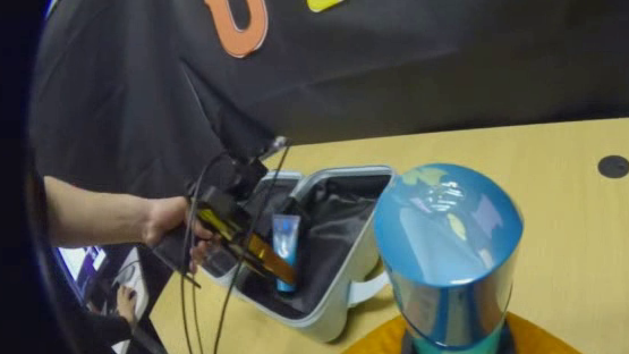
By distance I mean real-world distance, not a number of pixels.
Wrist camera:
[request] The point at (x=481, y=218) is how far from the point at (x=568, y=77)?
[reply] 66.7 cm
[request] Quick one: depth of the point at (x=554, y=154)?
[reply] 54.2 cm
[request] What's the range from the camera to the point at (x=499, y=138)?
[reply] 65.5 cm
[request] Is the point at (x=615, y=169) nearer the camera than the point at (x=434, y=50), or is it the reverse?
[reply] the point at (x=615, y=169)
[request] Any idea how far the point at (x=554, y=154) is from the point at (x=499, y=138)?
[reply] 13.1 cm
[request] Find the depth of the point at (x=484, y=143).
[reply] 66.5 cm
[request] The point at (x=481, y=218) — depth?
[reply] 7.1 cm
